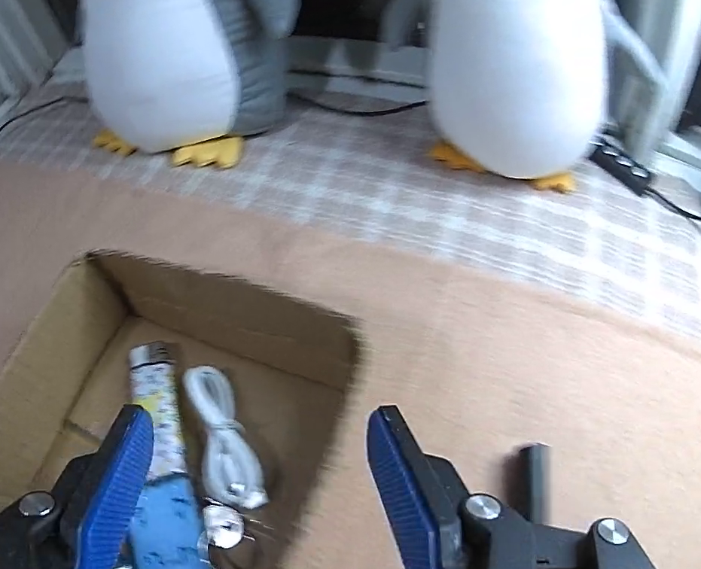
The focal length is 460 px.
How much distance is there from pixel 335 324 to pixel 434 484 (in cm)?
11.6

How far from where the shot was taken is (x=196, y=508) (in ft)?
0.65

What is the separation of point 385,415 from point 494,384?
0.15m

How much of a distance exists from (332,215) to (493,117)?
12.6cm

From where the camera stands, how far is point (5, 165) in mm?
399

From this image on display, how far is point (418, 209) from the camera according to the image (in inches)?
12.20

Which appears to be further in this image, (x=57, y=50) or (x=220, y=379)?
(x=57, y=50)

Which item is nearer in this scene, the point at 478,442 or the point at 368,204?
the point at 478,442

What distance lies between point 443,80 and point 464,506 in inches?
10.39

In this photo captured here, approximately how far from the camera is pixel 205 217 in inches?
12.54

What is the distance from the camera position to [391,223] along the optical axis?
12.01 inches

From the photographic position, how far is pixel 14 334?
27.5cm

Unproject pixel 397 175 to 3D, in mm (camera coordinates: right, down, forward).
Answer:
(36, -78, 329)

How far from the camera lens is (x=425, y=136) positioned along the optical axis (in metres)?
0.35

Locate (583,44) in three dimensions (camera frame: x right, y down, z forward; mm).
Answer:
(142, -136, 219)

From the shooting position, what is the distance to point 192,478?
8.26 inches

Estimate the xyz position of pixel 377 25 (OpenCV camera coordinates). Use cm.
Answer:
(3.5, -23.7, 38.1)

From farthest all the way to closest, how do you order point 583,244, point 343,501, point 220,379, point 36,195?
point 36,195, point 583,244, point 220,379, point 343,501

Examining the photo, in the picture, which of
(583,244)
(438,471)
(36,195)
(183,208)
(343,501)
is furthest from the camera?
(36,195)

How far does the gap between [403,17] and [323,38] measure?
15.0 centimetres

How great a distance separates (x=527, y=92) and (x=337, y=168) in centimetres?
15.1

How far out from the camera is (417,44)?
0.38 metres

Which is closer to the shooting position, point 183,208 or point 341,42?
point 183,208
